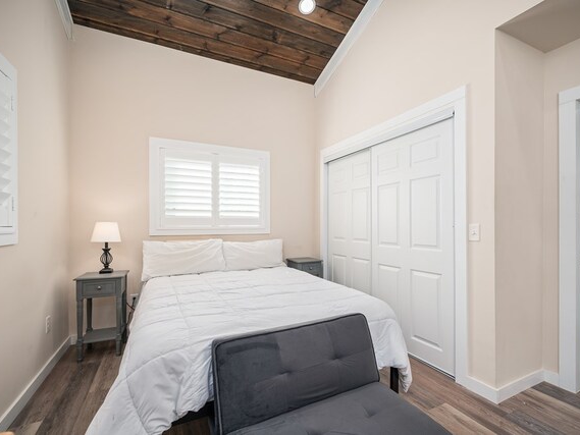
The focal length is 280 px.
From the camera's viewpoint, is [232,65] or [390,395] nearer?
[390,395]

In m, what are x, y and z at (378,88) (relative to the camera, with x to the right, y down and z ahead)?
(0.93, -1.35, 2.93)

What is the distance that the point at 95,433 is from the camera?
1128 millimetres

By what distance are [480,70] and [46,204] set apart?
3.51 m

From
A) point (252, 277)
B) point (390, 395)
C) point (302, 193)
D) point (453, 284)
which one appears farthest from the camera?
point (302, 193)

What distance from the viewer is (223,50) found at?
3.45 metres

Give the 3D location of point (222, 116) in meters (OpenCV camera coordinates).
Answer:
(-0.85, -1.29, 3.63)

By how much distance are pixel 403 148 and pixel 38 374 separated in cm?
351

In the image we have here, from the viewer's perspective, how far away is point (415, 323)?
256 cm

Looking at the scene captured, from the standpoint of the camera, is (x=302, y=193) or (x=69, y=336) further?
(x=302, y=193)

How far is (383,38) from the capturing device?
9.42ft

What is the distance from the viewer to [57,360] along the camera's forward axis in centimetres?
255

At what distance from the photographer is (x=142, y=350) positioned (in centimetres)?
133

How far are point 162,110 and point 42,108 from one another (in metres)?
1.20

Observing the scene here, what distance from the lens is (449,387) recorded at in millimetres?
2072

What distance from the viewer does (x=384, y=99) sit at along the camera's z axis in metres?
2.85

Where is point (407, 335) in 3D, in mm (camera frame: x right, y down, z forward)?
(1110, 1117, 2646)

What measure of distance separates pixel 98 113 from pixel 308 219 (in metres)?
2.79

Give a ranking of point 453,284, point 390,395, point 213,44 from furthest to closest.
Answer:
point 213,44 > point 453,284 > point 390,395

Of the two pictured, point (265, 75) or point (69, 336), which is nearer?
point (69, 336)

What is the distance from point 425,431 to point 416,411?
14cm

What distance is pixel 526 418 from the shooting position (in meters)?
1.72

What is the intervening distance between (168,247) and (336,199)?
2.12m
